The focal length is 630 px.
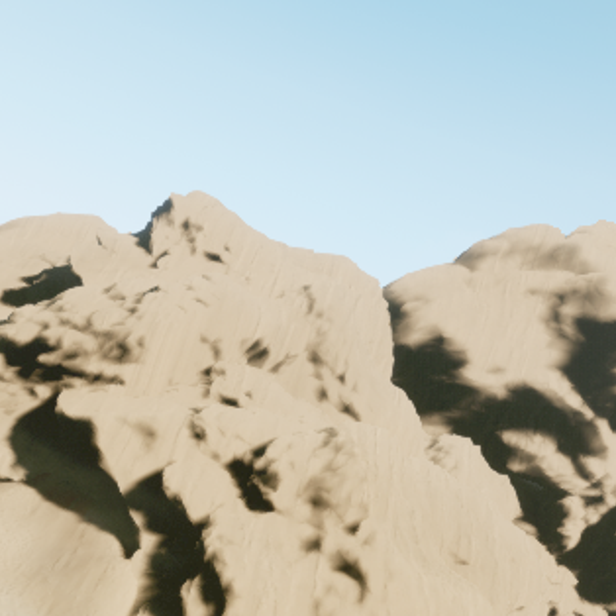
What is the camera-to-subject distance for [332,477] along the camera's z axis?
117ft

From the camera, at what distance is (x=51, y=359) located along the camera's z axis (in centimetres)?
4655

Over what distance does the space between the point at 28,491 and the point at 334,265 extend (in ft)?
142

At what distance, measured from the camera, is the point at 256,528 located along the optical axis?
3254cm

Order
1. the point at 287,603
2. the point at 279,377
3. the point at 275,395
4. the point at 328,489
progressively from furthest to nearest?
1. the point at 279,377
2. the point at 275,395
3. the point at 328,489
4. the point at 287,603

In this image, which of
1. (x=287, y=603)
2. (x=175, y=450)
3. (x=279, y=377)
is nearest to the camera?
(x=287, y=603)

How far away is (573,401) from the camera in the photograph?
72715mm

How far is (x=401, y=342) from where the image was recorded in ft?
249

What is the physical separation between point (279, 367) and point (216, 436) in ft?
52.5

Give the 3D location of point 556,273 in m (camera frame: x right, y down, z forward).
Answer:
(28.96, -3.06, 84.77)

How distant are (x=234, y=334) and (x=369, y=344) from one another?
23.7 meters

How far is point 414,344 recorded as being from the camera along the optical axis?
2987 inches

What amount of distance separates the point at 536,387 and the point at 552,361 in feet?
15.9

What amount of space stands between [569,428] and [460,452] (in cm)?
1728

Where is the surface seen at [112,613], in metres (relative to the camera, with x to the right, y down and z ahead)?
(-9.58, 15.12, 28.05)

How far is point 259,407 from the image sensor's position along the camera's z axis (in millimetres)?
46370

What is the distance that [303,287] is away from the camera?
61.0m

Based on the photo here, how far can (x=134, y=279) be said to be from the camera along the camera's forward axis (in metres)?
53.7

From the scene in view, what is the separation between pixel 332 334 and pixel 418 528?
24186 millimetres

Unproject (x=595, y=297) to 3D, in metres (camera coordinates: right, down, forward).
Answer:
(31.89, -0.18, 80.57)

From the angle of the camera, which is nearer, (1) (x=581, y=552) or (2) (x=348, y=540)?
(2) (x=348, y=540)

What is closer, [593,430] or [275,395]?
[275,395]

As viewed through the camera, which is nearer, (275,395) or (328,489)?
(328,489)
